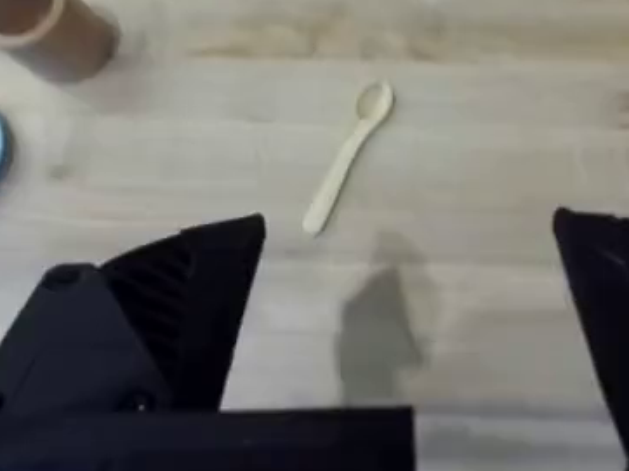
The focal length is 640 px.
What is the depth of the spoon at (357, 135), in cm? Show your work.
True size ≈ 11.2 cm
Edges: (309, 234), (385, 81)
Size in the image = sqrt((385 - 309)^2 + (234 - 81)^2) = 171 px
Depth = focal length * true size / size in the image = 640 * 11.2 / 171 = 41.9 cm
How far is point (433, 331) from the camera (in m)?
0.380
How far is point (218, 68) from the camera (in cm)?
43.1
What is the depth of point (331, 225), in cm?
39.9
